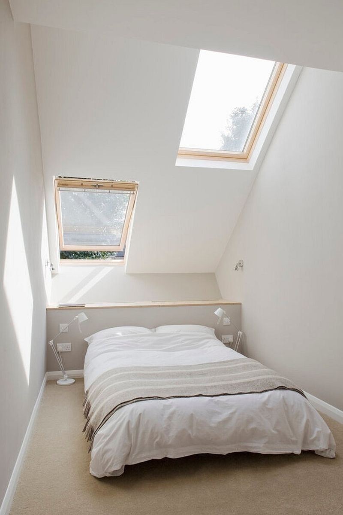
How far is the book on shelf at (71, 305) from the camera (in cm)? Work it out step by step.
Opposite edges: (58, 305), (85, 305)
Physical size ≈ 28.0 cm
Size in pixels = 85 - 58 = 27 px
Focal length ≈ 390 px
Distance = focal length · physical size / size in pixels = 390 · 28.0 / 27 = 404.4 cm
